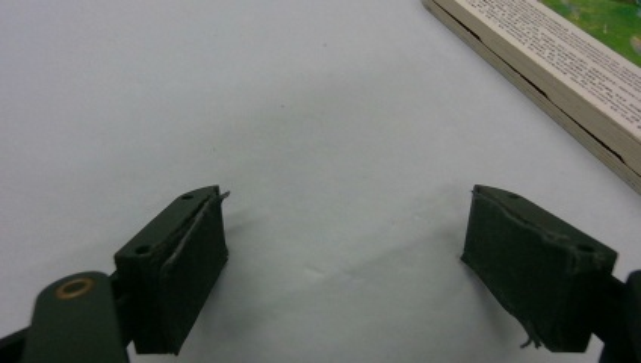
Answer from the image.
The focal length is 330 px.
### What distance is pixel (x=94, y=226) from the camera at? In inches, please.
4.0 inches.

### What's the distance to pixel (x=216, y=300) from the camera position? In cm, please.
9.3 centimeters.

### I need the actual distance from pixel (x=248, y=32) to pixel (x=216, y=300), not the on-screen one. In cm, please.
11.0 centimeters.

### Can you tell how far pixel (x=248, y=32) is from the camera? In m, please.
0.142 meters.

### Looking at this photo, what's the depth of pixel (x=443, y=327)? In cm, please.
9.2 centimeters.

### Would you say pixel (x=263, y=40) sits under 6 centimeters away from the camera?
No.

